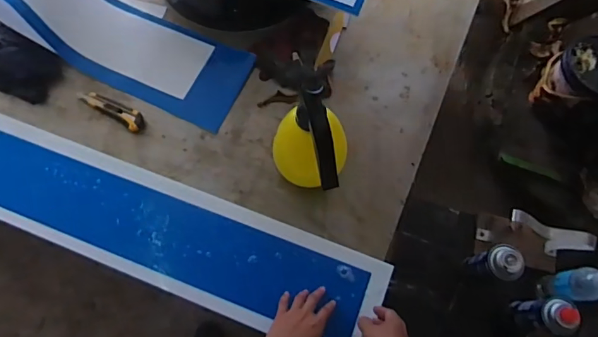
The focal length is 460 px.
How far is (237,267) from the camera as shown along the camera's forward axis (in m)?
0.863

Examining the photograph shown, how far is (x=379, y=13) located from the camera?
1.051 m

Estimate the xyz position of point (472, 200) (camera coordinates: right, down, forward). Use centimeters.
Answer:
(59.7, 11.0, 160.7)

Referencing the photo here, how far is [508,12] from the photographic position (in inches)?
73.79

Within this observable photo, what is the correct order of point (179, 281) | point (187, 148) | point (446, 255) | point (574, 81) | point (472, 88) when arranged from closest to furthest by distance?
point (179, 281)
point (187, 148)
point (446, 255)
point (574, 81)
point (472, 88)

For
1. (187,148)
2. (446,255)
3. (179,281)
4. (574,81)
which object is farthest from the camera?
(574,81)

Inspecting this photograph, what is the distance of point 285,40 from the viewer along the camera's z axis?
3.305 ft

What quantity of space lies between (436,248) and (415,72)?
39.4cm

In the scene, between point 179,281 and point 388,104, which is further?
point 388,104

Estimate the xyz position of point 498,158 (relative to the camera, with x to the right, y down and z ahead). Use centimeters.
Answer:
(67.8, -3.3, 159.3)

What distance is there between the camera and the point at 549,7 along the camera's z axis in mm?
1759

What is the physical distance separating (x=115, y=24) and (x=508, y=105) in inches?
51.46

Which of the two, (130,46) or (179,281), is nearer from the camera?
(179,281)

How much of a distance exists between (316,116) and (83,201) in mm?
522

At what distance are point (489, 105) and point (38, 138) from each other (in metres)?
1.456

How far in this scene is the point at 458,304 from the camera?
1030 mm

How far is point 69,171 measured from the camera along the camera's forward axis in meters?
0.925

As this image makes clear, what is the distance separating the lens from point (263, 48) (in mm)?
999

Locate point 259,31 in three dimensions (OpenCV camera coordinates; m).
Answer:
(-0.088, -0.298, 1.012)

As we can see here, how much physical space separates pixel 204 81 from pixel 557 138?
124.6 cm

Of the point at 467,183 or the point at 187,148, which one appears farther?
the point at 467,183

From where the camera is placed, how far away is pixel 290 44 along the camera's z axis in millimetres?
1005

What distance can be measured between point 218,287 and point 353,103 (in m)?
0.458
